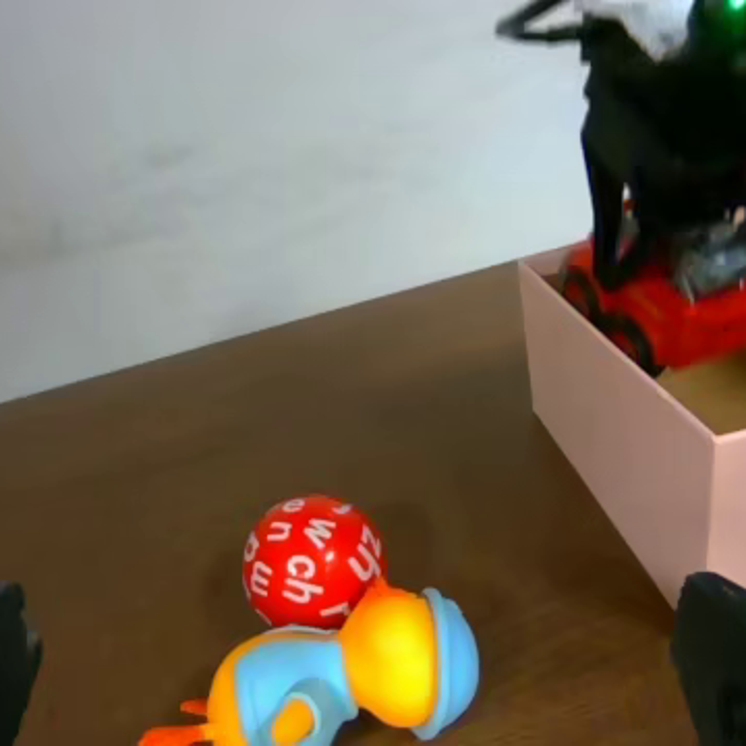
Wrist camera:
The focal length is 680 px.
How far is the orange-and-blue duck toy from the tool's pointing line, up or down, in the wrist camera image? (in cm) 13.1 centimetres down.
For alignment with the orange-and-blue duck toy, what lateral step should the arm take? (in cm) Probably 1.2 centimetres to the right.
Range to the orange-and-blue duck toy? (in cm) The depth is 24.5 centimetres.
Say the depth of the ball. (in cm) It's 28.7 centimetres away.
